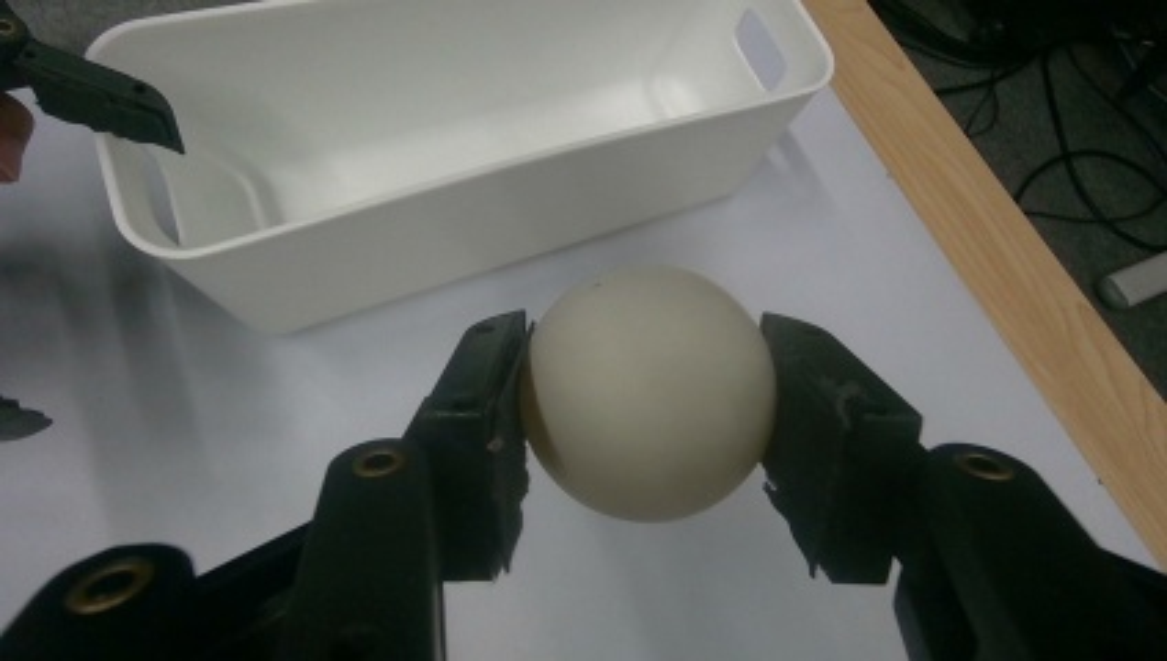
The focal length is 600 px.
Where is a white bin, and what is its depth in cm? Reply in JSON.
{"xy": [455, 152], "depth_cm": 32.0}
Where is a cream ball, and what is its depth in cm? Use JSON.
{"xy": [648, 395], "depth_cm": 8.3}
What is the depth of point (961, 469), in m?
0.07
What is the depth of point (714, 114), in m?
0.23
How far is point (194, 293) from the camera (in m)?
0.28
